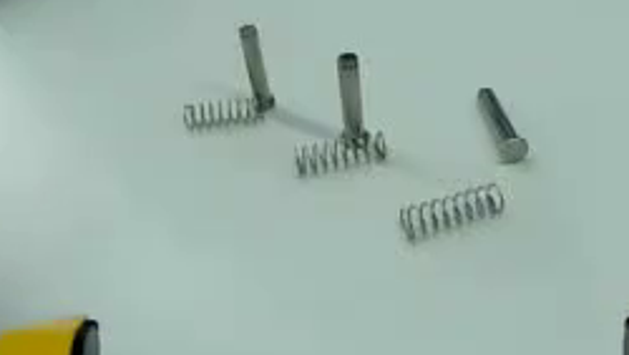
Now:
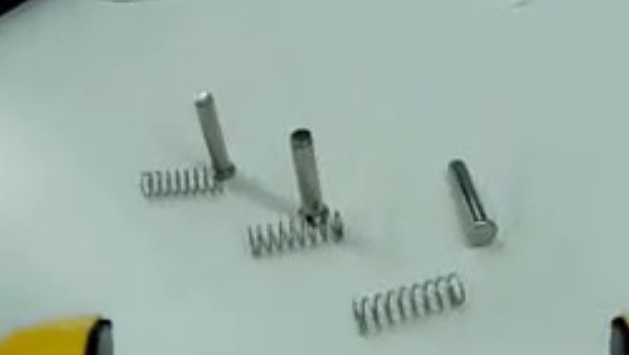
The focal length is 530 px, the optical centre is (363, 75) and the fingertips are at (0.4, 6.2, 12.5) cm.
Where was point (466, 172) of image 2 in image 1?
[494, 98]
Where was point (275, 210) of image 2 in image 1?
[317, 135]
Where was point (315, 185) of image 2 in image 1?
[358, 109]
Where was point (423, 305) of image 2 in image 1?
[466, 213]
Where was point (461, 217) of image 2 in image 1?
[493, 138]
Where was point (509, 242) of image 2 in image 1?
[538, 162]
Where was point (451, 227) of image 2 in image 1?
[485, 147]
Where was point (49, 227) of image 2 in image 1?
[89, 165]
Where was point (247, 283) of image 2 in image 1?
[289, 204]
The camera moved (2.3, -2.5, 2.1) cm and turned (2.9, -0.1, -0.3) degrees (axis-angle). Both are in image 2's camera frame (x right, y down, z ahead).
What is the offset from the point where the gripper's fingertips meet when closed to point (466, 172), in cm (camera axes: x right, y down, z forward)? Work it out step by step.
Same point in image 1: (494, 98)
Lens distortion: small
With the camera's turn undone = (494, 98) rotated by (-2.9, 0.1, 0.3) degrees = (495, 126)
Parallax in y = 126 - 172 = -46 px
Pixels from centre = 126 - 75 = 51 px
Depth = (focal length * move down - pixels from centre * move ahead) / parallax = (530 * (-2.5) - 51 * 2.1) / (-46) = (-1325 - 107.1) / (-46) = -1432.1 / (-46) = 31.1 cm
Right of the camera: about 6.2 cm
Down from the camera: about 5.8 cm
From the fingertips = (right, down, depth) - fingertips = (6.2, 5.8, 31.1) - (0.4, 6.2, 12.5) = (5.8, -0.4, 18.6) cm
Is that point where the fingertips would close? no
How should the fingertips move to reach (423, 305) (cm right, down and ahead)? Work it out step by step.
Same point in image 1: (466, 213)
Lens distortion: too large to triangulate
Depth: about 23.7 cm
Right of the camera: about 2.9 cm
Down from the camera: about 11.1 cm
From the fingertips = (right, down, depth) - fingertips = (2.9, 11.1, 23.7) - (0.4, 6.2, 12.5) = (2.5, 4.9, 11.2) cm
Is that point where the fingertips would close? no
